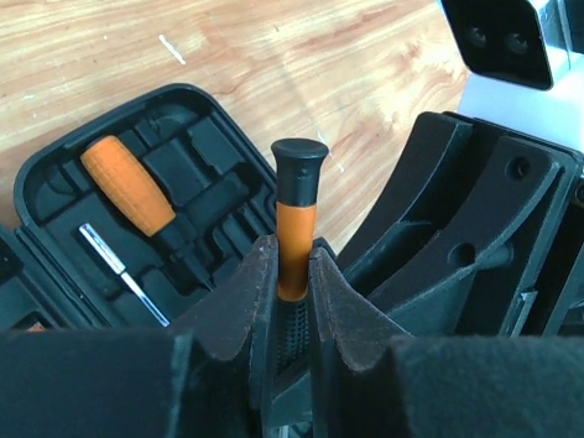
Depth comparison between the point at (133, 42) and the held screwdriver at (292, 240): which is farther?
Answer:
The point at (133, 42)
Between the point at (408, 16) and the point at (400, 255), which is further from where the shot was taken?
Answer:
The point at (408, 16)
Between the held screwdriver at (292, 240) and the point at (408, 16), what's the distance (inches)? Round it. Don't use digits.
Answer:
Nineteen inches
